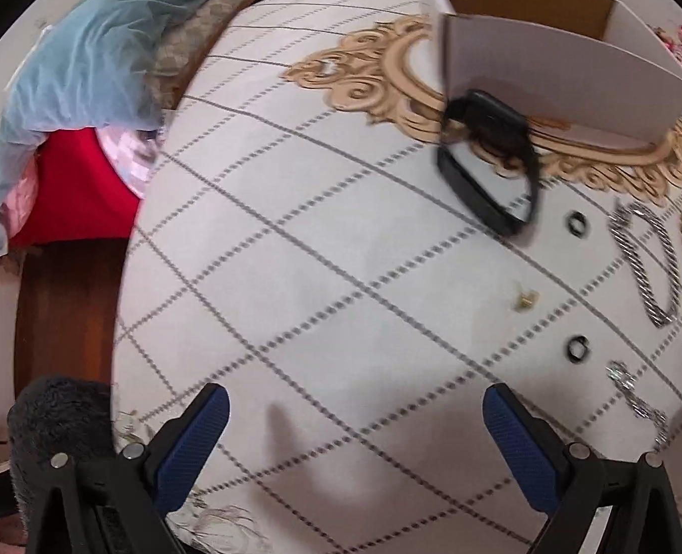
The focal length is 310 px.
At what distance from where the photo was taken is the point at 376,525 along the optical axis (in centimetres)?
11.2

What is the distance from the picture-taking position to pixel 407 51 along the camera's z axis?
0.609ft

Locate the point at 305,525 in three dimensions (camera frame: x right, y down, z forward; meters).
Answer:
(-0.020, 0.126, 0.119)

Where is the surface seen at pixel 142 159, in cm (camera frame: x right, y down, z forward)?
(-26.6, -16.0, 32.9)

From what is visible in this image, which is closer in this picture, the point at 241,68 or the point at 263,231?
the point at 263,231

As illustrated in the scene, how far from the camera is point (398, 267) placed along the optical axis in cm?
14.4

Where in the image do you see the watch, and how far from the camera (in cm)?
[493, 165], 14.6 cm

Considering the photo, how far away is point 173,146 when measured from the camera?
0.697ft

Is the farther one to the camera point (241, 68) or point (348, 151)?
point (241, 68)

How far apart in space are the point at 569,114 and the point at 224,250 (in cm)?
23.2

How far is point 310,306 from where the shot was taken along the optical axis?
14.9cm

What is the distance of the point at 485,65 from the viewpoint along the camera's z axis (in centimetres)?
12.0

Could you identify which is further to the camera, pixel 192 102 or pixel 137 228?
pixel 192 102

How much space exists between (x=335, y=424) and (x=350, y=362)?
0.031 meters

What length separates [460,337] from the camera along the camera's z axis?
12.9 cm

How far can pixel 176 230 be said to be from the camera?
184 millimetres

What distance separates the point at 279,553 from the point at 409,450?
0.325ft

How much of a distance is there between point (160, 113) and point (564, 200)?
0.428 metres

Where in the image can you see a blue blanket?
(76,70)
